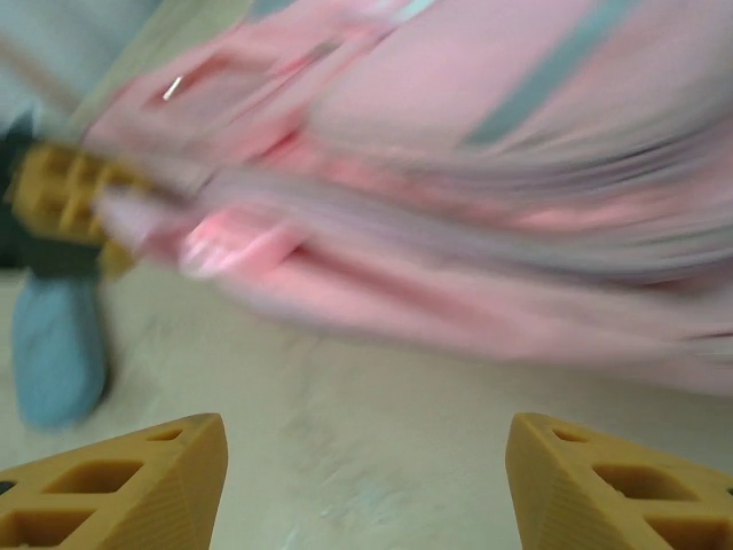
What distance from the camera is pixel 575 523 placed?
0.07 metres

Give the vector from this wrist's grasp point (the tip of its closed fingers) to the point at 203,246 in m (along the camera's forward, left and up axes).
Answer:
(0.067, 0.058, 0.043)

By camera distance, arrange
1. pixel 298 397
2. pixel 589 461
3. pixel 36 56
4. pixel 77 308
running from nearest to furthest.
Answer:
1. pixel 589 461
2. pixel 298 397
3. pixel 77 308
4. pixel 36 56

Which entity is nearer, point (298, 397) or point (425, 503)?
point (425, 503)

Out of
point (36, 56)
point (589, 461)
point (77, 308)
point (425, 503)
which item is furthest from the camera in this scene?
point (36, 56)

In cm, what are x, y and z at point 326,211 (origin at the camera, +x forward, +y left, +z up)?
(16.4, 1.3, 2.2)

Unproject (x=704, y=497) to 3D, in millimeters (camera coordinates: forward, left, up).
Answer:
(61, -47, -31)

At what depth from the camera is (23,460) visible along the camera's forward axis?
34.9cm

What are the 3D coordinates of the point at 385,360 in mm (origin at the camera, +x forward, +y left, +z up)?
(266, -13, -52)

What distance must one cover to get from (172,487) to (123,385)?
0.32 meters

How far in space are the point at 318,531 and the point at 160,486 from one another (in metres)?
0.20

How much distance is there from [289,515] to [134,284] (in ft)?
0.81

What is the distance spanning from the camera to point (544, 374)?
0.749 ft

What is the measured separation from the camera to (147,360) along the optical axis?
34.5cm

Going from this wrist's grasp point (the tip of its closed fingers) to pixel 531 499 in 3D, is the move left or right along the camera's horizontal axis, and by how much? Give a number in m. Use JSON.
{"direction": "right", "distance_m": 0.030}

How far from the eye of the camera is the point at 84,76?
0.65m

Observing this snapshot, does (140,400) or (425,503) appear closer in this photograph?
(425,503)

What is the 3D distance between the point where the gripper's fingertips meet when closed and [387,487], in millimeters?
160

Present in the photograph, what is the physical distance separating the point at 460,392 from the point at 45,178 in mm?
219

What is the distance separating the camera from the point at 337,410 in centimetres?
26.4

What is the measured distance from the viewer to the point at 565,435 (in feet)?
0.27

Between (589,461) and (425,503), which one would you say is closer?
(589,461)

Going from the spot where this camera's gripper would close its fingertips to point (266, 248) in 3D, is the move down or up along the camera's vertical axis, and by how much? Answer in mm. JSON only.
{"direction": "up", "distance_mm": 42}

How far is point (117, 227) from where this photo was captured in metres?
0.19

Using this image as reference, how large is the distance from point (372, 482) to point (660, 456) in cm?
19.0

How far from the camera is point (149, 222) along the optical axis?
18.8 cm
